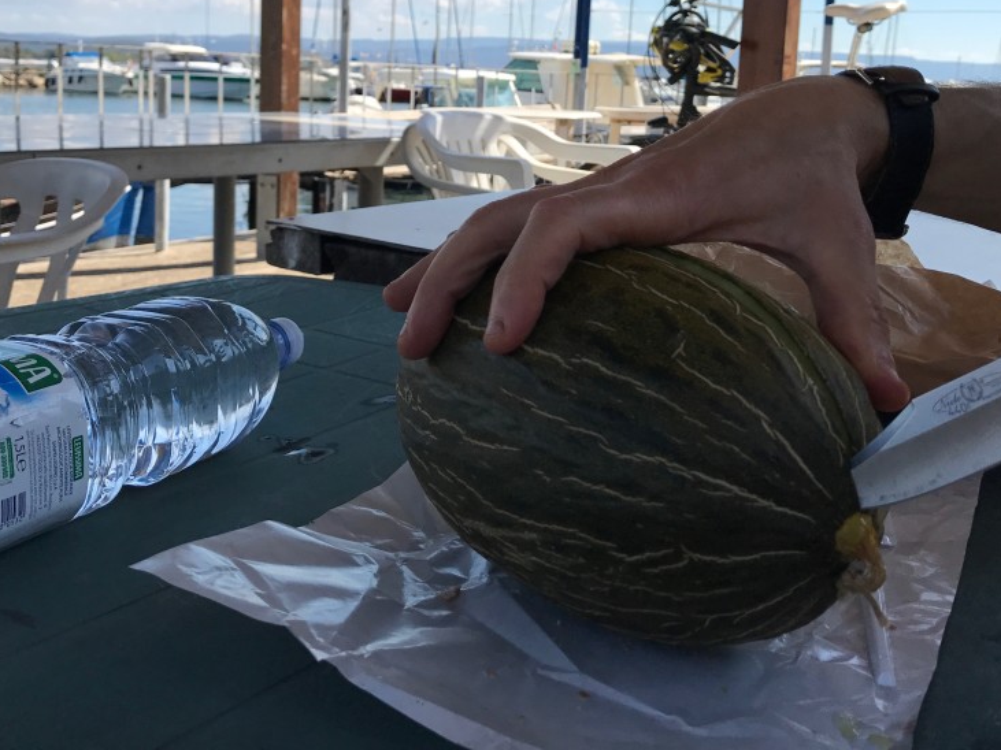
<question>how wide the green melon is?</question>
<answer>roughly 17.3cm</answer>
